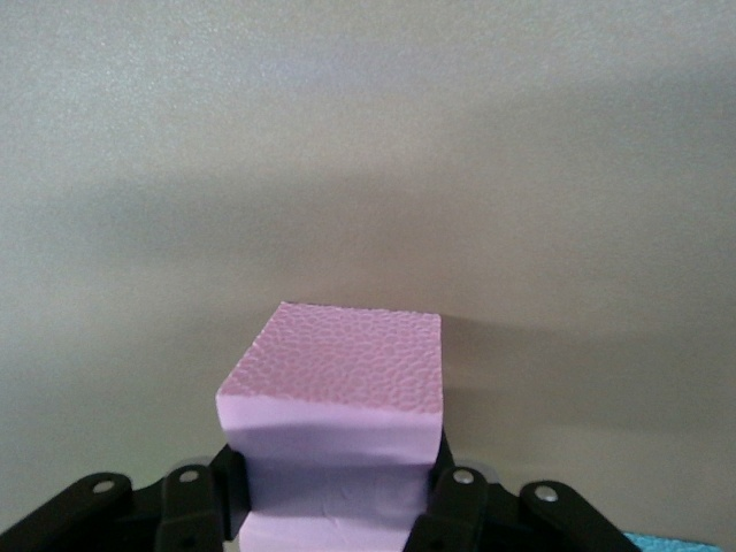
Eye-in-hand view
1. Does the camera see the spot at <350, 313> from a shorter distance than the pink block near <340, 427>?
no
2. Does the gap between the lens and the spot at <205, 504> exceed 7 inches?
no
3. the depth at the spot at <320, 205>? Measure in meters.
about 0.151 meters
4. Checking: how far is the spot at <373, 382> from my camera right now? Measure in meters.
about 0.120 meters
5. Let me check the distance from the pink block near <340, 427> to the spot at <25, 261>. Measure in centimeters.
about 15.4 centimeters
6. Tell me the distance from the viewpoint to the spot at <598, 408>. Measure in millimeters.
about 166 millimeters
